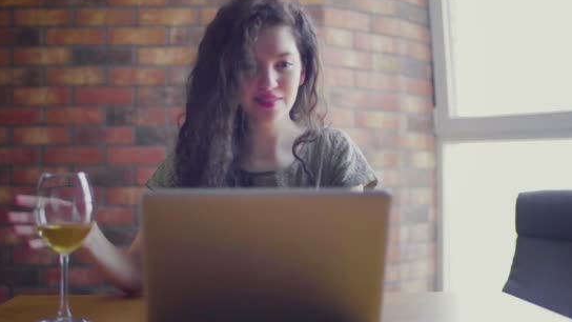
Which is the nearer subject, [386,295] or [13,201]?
[386,295]

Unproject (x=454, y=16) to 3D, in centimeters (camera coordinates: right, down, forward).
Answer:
(79, -67, 295)

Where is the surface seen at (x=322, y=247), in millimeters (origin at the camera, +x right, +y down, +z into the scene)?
(39, 94, 683)

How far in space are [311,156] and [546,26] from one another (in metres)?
1.54

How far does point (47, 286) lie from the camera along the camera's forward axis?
8.05 feet

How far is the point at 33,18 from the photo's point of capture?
2495mm

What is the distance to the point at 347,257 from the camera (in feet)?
2.25

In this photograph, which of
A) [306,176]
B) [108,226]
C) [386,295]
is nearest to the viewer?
[386,295]

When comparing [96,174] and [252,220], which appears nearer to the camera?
[252,220]

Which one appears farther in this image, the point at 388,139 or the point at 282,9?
the point at 388,139

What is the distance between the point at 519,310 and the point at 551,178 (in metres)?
1.88

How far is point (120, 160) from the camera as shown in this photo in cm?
248

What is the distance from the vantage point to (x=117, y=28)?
2.49m

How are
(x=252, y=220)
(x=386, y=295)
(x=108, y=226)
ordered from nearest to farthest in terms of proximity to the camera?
(x=252, y=220) → (x=386, y=295) → (x=108, y=226)

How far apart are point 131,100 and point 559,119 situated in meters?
1.75

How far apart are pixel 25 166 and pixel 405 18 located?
1.74 meters

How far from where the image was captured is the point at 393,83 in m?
2.78

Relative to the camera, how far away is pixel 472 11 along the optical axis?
2.93 metres

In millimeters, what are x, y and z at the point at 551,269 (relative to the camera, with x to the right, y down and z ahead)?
(580, 238, 1379)

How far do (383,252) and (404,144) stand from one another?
7.13 ft

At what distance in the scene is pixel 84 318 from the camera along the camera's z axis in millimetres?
919

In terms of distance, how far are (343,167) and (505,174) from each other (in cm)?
143

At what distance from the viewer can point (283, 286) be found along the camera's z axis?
695mm
